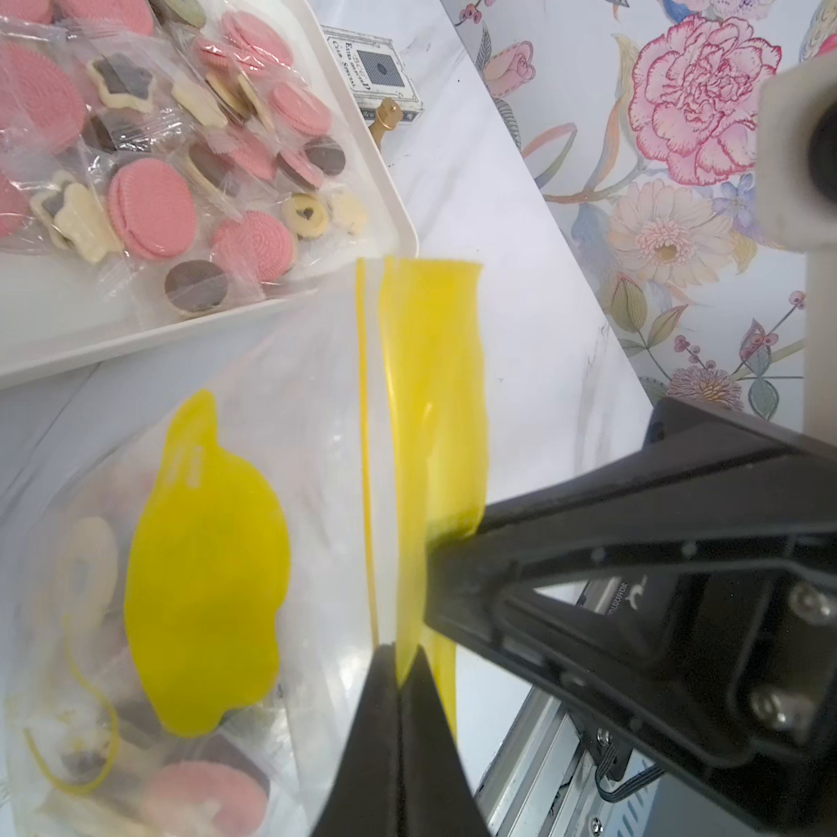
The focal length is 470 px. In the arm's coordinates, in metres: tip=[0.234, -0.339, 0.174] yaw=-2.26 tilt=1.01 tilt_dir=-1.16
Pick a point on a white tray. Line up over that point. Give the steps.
White tray: at (27, 341)
Where the gripper would land: (197, 642)
Error right in the picture ≈ -0.090 m
Error up in the picture ≈ 0.114 m
Picture right, in the arm's axes = (cos(yaw), sin(yaw)) = (cos(-2.26), sin(-2.26)) = (-0.636, -0.772)
Picture up, in the arm's axes = (-sin(yaw), cos(yaw)) = (0.772, -0.636)
Move = error right × picture right + error up × picture up = -0.090 × (-0.636, -0.772) + 0.114 × (0.772, -0.636) = (0.145, -0.003) m
New position = tip + move = (0.234, -0.339) + (0.145, -0.003) = (0.379, -0.342) m
Length of the move = √(0.145² + (-0.003)²) = 0.145 m
Lined up to begin with (within 0.02 m)? 0.145 ≥ 0.02, so no
